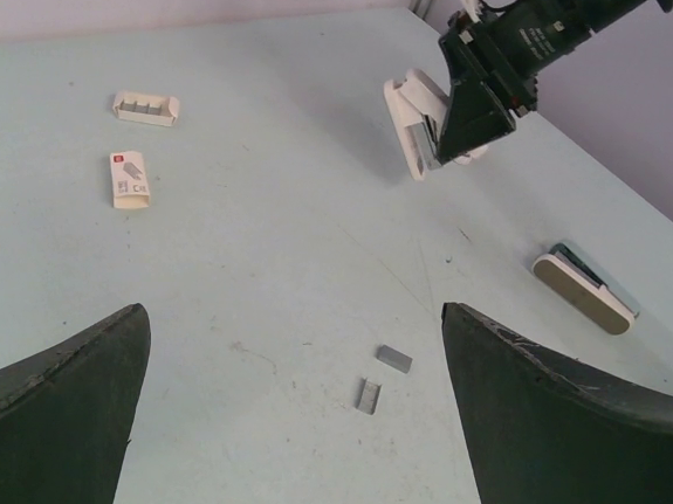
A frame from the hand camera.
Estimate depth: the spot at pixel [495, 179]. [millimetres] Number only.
629
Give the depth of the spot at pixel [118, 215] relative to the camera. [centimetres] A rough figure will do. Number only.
42
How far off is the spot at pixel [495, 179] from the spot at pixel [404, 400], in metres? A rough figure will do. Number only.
0.34
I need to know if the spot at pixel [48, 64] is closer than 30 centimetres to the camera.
no
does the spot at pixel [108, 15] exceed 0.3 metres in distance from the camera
yes
